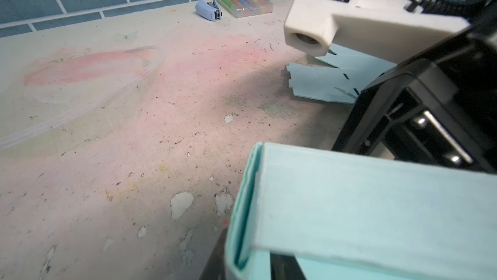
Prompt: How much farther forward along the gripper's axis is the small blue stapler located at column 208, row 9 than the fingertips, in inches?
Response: 16.4 inches

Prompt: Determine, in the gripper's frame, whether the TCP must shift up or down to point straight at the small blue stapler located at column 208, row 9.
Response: up

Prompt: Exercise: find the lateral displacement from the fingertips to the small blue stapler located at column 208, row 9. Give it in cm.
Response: left by 8.4 centimetres

